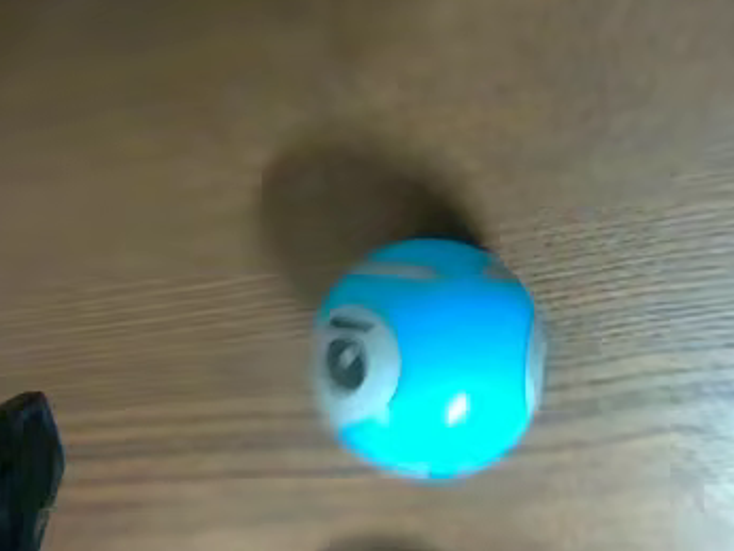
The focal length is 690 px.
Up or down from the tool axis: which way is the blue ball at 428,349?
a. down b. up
a.

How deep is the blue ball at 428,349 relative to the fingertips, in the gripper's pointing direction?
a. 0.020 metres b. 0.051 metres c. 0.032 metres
b.

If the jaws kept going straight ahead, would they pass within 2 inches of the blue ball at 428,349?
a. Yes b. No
a.

